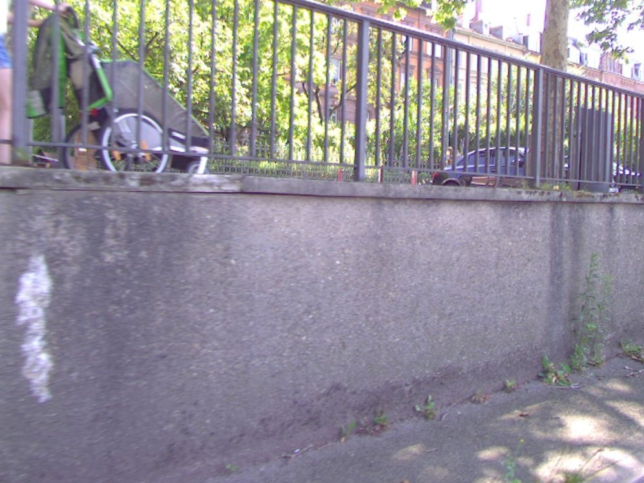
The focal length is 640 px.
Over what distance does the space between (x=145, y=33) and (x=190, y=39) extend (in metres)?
0.25

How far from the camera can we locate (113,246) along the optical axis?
2.82m

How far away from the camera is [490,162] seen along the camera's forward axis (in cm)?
484

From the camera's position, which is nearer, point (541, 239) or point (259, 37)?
point (259, 37)

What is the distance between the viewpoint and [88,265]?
2766 mm

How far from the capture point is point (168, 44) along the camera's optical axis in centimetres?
314

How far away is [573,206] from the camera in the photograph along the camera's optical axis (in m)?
5.32

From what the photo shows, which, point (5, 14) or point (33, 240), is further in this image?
point (5, 14)

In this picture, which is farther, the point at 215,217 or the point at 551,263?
the point at 551,263

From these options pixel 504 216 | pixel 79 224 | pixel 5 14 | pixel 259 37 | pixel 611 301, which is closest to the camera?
pixel 79 224

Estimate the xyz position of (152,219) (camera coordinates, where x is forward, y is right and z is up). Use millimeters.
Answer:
(2923, -774, 97)

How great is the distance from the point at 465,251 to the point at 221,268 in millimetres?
1930

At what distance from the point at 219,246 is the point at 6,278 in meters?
0.98

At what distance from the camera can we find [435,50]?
170 inches

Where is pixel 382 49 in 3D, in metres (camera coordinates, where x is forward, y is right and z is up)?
(4.03, 0.38, 1.18)

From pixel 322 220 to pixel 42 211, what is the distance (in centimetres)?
150

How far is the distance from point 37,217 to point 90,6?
3.19 ft

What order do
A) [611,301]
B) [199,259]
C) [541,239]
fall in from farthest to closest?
1. [611,301]
2. [541,239]
3. [199,259]

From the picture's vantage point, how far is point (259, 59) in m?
3.41

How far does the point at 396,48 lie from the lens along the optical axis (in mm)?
4100

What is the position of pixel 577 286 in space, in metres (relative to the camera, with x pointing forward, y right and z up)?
(5.36, 2.12, -0.36)

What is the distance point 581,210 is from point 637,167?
1480 millimetres

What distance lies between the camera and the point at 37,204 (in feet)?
8.58
